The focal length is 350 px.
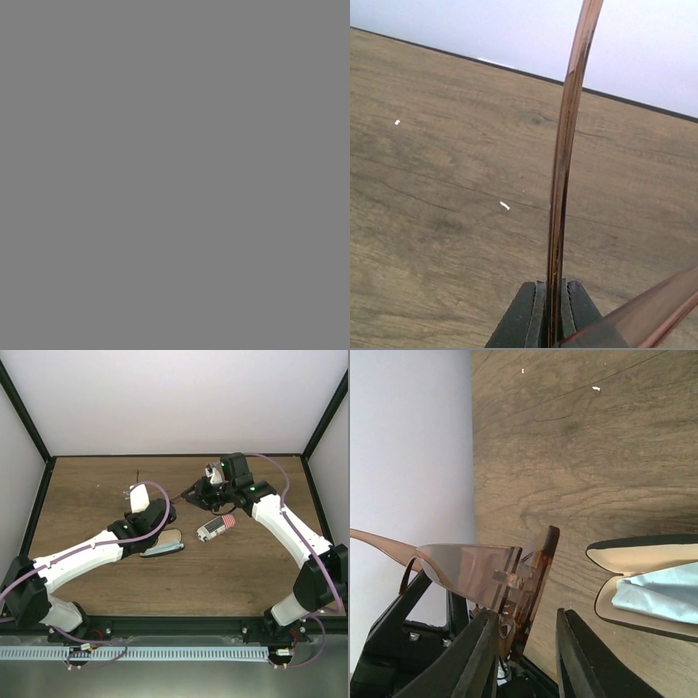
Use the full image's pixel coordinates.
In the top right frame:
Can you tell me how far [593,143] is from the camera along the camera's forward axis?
1.487 feet

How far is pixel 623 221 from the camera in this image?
1.242ft

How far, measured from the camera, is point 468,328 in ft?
0.976

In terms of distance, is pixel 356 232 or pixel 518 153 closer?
pixel 356 232

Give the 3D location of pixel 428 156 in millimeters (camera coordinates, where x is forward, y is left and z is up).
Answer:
(415, 112, 20)

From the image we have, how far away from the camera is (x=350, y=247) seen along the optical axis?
1.102ft

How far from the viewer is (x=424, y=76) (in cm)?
50.9

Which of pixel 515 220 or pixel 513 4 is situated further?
pixel 513 4

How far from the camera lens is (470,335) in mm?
294

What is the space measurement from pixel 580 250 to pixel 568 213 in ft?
0.153

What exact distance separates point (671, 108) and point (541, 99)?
8.33 inches

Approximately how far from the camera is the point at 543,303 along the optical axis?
0.080 metres

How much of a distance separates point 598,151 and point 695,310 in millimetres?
216

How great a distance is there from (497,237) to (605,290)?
11.8 centimetres

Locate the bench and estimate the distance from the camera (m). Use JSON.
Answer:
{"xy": [396, 211], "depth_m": 0.365}

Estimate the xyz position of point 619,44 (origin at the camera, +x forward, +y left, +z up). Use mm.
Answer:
(484, -136, 184)

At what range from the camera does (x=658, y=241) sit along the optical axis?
36.6cm

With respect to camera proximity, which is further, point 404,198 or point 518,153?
point 518,153
